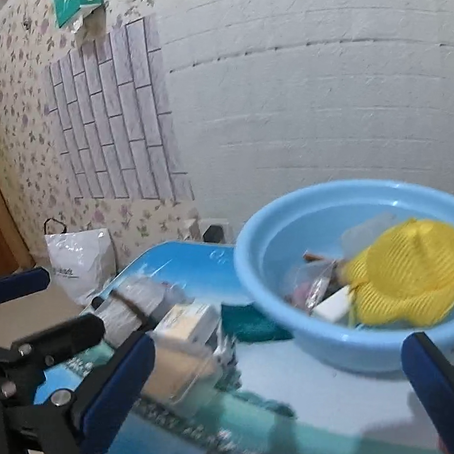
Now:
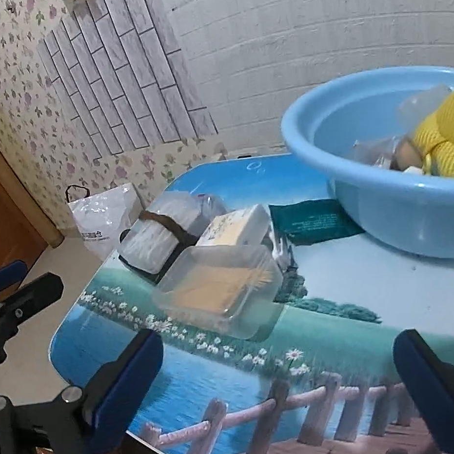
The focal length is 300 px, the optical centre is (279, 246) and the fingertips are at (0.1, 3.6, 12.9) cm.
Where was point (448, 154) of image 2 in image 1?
[367, 295]
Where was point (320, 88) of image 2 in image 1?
[278, 202]
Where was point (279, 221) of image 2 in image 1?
[227, 320]
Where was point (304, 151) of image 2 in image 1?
[246, 282]
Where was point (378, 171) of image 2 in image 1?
[295, 318]
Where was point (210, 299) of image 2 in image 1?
[161, 382]
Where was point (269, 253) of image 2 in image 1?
[212, 353]
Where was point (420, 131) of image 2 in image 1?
[351, 266]
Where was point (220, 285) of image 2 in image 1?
[170, 371]
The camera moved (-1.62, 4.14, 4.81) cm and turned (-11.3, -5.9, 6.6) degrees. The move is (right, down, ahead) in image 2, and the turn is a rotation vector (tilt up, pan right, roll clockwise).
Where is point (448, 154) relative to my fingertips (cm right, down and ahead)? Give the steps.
In image 1: (367, 295)
Lens distortion: too large to triangulate
Estimated depth ≈ 15.1 cm
Right of the camera ≈ 10.0 cm
Down from the camera ≈ -5.4 cm
From the fingertips = (right, down, depth) - fingertips = (10.0, -5.4, 15.1) - (0.1, 3.6, 12.9) = (9.9, -9.0, 2.2) cm
Would the fingertips close on that exact spot? no
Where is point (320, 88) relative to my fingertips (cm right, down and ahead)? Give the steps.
In image 1: (278, 202)
Lens distortion: too large to triangulate
Estimated depth ≈ 26.8 cm
Right of the camera ≈ 4.1 cm
Down from the camera ≈ -15.7 cm
From the fingertips = (right, down, depth) - fingertips = (4.1, -15.7, 26.8) - (0.1, 3.6, 12.9) = (4.0, -19.3, 13.9) cm
Would the fingertips close on that exact spot? no
